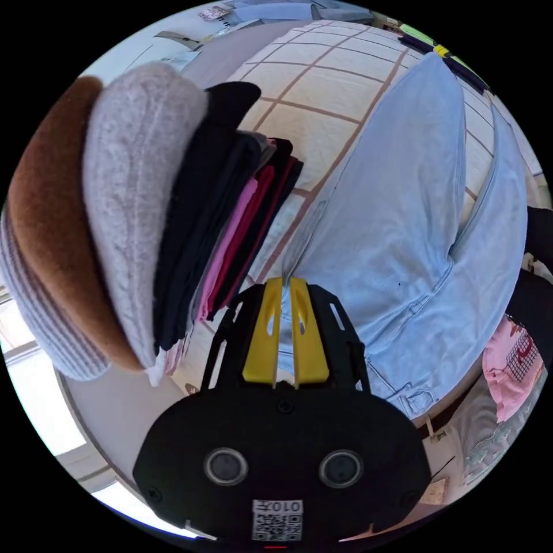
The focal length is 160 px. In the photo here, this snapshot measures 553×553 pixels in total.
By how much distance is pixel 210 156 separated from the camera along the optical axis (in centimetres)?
14.2

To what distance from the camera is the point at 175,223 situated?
0.162 metres

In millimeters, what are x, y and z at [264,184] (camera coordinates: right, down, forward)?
(-26, -170, 254)

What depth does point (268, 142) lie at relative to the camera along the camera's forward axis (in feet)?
0.702

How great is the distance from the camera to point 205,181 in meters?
0.152

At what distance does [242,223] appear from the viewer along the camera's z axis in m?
0.269

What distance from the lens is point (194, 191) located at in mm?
155

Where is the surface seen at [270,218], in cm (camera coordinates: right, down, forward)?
(-1.8, -12.7, 30.9)

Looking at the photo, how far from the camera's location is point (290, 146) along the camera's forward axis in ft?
0.825

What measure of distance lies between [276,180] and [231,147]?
13.3 centimetres

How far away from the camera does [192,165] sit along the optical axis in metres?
0.135

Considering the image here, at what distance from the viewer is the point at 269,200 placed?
0.284 metres

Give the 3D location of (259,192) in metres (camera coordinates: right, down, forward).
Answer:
(-0.035, -0.156, 0.258)
